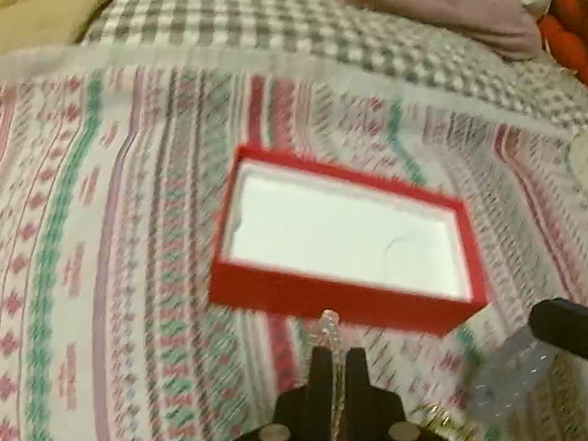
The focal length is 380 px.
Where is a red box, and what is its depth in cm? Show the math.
Position in the image: (394, 229)
Edge pixels: (343, 321), (367, 174)
Apparent size = √((367 − 343)² + (321 − 174)²) = 149 px
Real size ≈ 10.6 cm
Distance = focal length × real size ÷ apparent size = 380 × 10.6 ÷ 149 = 27.0 cm
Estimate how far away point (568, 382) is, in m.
0.293
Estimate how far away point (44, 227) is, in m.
0.211
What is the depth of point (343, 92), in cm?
36.1
